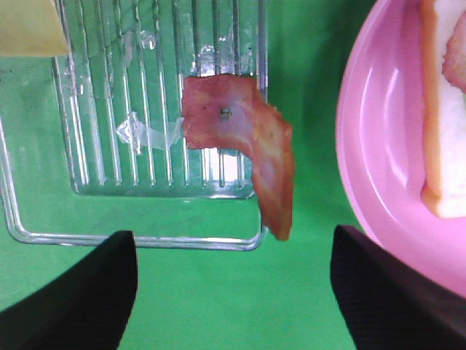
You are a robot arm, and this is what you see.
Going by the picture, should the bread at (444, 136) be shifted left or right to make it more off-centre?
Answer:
right
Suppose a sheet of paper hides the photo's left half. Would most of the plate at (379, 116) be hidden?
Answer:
no
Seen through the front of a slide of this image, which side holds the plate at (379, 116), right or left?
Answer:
right
